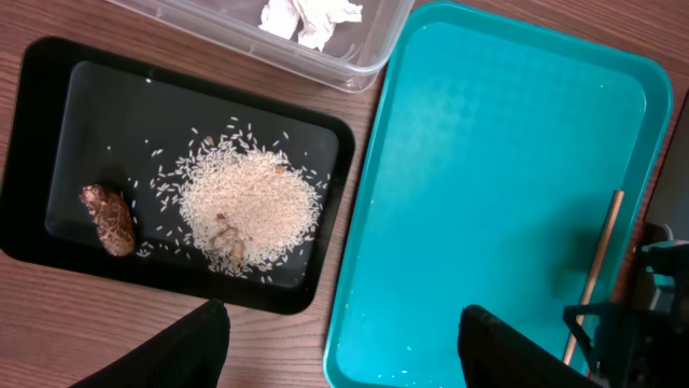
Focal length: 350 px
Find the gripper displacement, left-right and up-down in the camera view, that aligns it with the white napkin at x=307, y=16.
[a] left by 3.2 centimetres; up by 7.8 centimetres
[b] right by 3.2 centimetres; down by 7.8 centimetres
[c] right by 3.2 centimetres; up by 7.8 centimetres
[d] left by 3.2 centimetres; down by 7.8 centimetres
a

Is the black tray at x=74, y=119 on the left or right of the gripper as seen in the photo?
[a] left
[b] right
a

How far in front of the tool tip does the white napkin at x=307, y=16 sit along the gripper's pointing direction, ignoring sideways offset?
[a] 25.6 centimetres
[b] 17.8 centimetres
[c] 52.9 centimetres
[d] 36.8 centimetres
a

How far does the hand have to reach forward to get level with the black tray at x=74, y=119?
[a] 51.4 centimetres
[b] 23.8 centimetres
b

